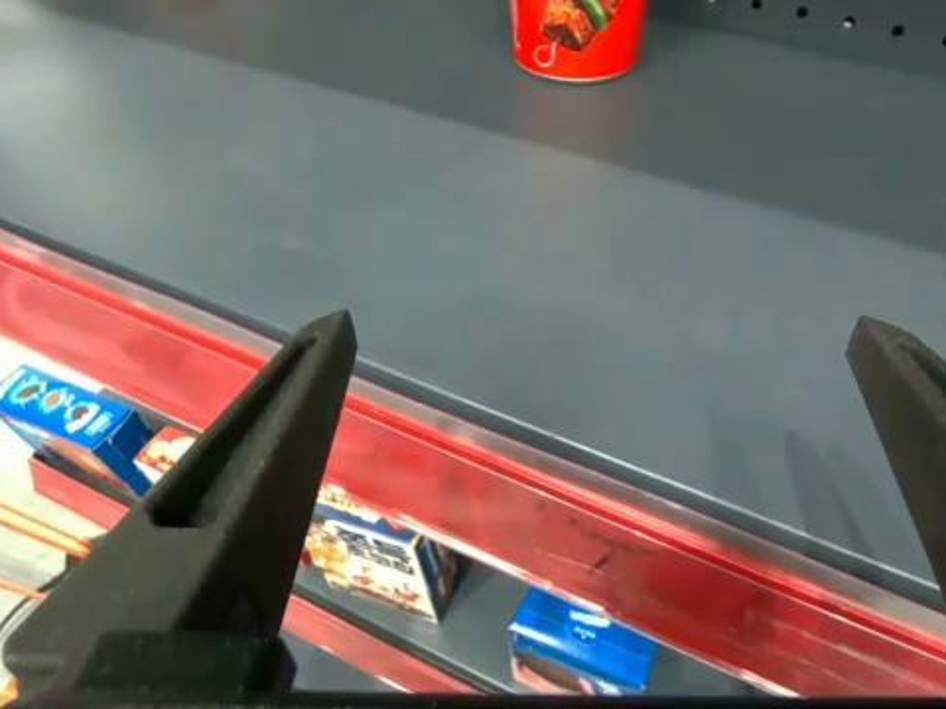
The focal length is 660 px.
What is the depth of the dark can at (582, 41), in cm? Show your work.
True size ≈ 6.1 cm
Edges: (513, 41), (639, 41)
Size in the image = 639 - 513 = 126 px
Depth = focal length * true size / size in the image = 660 * 6.1 / 126 = 32.0 cm
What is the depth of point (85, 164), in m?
0.24
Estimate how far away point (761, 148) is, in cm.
27.9
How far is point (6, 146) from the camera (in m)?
0.25
